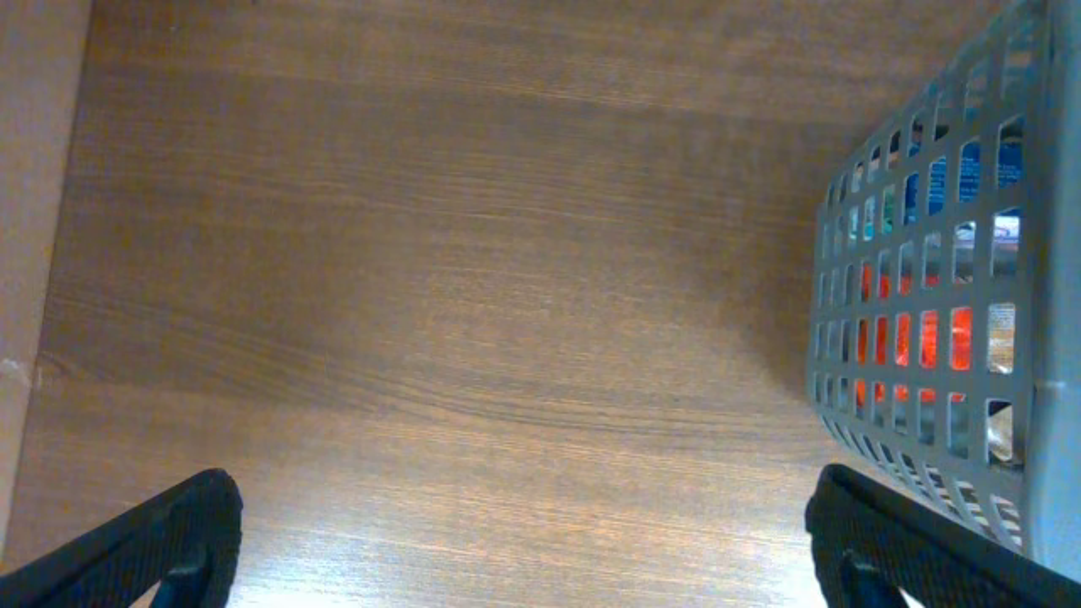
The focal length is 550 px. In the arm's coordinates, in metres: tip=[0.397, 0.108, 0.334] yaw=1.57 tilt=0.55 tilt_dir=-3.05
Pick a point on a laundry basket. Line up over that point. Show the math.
Laundry basket: at (985, 205)
Spot straight below the gripper: (564, 386)
Offset right in the picture ≈ 0.155 m
Offset up in the picture ≈ 0.080 m
Picture right, in the arm's axes = (cos(yaw), sin(yaw)) = (cos(1.57), sin(1.57)) = (0.001, 1.000)
Picture up, in the arm's axes = (-sin(yaw), cos(yaw)) = (-1.000, 0.001)
Move = offset right * picture right + offset up * picture up = 0.155 * (0.001, 1.000) + 0.080 * (-1.000, 0.001) = (-0.080, 0.155) m
New position = tip + move = (0.397, 0.108) + (-0.080, 0.155) = (0.317, 0.263) m
Distance to move = sqrt((-0.080)^2 + 0.155^2) = 0.174 m
Lined up already (within 0.02 m)? 0.174 >= 0.02, so no
